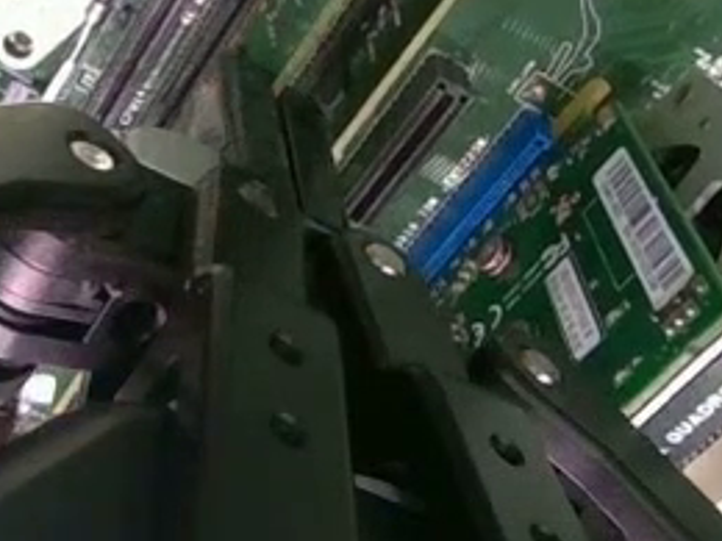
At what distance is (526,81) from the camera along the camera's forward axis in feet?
0.65

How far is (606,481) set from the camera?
4.67 inches

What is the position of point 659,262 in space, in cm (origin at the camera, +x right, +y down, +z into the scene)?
(3.9, -0.1, 15.5)

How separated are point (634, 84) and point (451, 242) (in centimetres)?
4.2

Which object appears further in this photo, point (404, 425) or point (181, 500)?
point (404, 425)

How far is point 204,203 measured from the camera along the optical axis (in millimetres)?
128

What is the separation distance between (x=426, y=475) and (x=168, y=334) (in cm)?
2.7

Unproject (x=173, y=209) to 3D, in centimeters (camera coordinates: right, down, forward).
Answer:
(-2.2, -0.7, 12.8)

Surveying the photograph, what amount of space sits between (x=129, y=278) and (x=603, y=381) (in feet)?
0.22

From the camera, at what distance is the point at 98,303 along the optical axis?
0.373 ft

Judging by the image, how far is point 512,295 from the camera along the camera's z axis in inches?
7.16

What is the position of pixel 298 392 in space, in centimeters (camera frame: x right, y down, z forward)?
(-0.5, 1.0, 9.3)

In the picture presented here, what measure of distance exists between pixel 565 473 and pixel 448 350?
0.02 meters

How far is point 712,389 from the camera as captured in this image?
0.486 ft

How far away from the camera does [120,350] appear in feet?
0.38

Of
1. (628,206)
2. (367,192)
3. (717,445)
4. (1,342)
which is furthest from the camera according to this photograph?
(717,445)

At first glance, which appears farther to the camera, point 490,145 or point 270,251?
point 490,145

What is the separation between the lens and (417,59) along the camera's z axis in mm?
192

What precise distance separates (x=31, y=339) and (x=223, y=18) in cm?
9.4

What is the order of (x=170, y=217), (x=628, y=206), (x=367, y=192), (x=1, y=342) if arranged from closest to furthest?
(x=1, y=342) < (x=170, y=217) < (x=628, y=206) < (x=367, y=192)

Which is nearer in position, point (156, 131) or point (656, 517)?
point (656, 517)

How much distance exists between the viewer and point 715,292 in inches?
5.60
